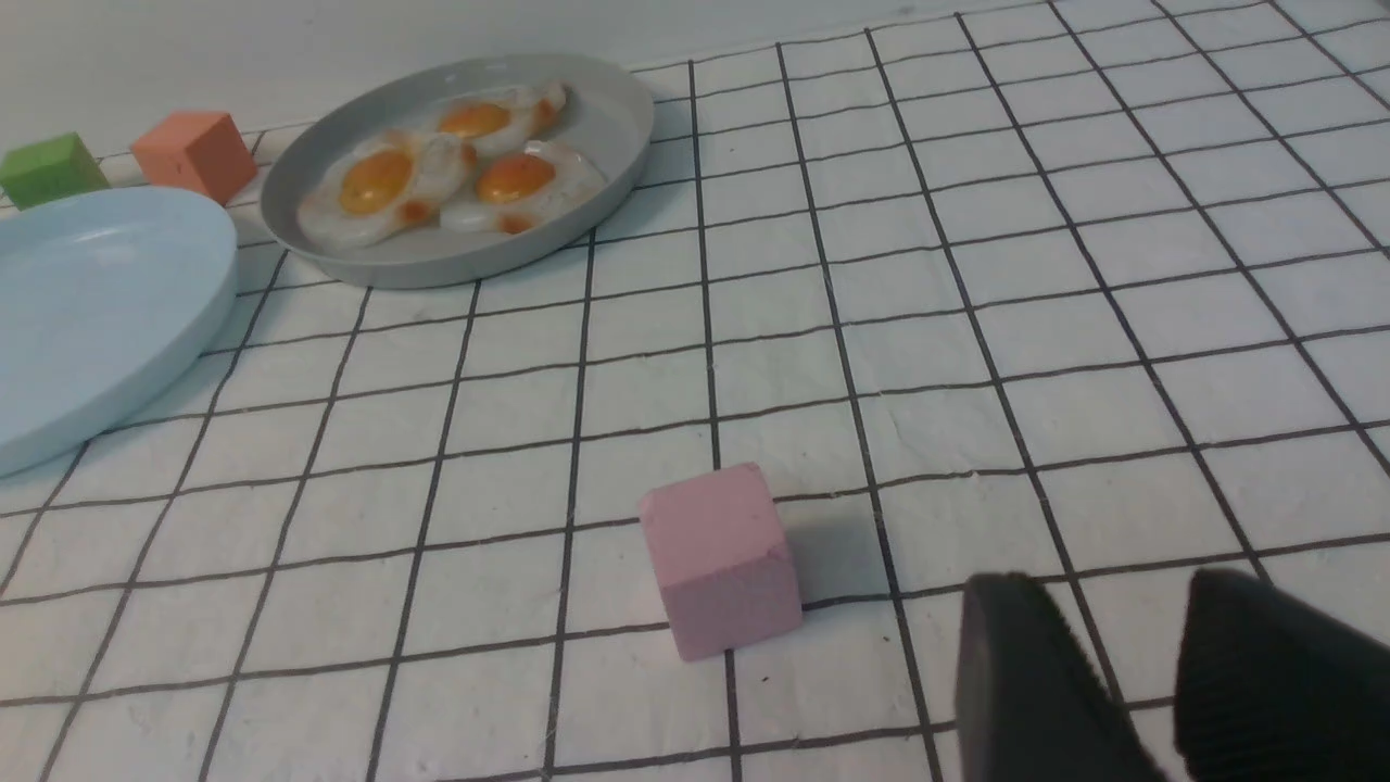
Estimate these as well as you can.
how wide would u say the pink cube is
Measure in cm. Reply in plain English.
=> 3.4 cm wide.
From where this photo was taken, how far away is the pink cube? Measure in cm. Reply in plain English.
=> 24.9 cm, roughly.
